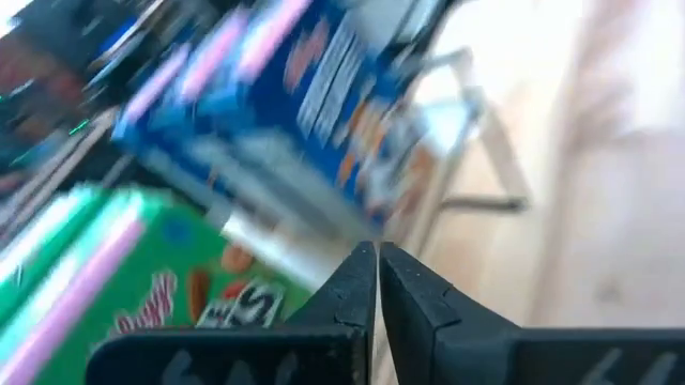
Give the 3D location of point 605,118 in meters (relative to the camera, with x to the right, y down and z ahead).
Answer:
(0.247, -0.074, 0.327)

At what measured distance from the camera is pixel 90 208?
0.495ft

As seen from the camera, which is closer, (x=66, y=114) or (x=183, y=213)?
(x=183, y=213)

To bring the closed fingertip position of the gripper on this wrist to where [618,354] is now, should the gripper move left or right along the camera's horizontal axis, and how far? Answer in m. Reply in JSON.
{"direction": "right", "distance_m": 0.018}

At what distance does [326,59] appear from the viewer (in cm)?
14.7

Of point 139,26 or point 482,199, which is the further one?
point 139,26

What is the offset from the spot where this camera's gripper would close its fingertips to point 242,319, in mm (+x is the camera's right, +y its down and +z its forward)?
(-47, 25, 14)

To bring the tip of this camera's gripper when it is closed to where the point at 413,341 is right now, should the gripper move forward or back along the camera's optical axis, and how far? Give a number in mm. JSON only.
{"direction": "back", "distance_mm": 40}

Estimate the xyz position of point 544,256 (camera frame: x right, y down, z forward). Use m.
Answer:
(0.166, 0.050, 0.288)

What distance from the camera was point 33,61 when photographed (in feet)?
7.893

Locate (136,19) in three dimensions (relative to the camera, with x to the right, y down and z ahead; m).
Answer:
(-1.698, -1.432, 2.787)

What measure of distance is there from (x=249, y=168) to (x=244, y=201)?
0.083m

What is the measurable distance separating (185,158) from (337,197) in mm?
117

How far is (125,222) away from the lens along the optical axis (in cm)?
10.3

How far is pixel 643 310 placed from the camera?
0.232 m

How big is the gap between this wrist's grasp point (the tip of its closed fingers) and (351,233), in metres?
0.090

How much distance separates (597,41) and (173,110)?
1.454 ft

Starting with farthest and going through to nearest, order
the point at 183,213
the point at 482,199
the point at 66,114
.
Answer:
the point at 66,114
the point at 482,199
the point at 183,213

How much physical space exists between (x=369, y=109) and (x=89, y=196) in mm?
134

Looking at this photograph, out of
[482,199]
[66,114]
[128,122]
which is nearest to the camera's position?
[128,122]

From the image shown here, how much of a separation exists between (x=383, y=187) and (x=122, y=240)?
4.54 inches

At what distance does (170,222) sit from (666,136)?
374mm

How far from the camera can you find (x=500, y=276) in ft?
0.978

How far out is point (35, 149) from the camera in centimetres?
240.6

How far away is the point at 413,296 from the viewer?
69 mm

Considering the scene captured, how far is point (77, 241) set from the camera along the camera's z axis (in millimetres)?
147

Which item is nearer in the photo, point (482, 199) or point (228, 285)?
point (228, 285)
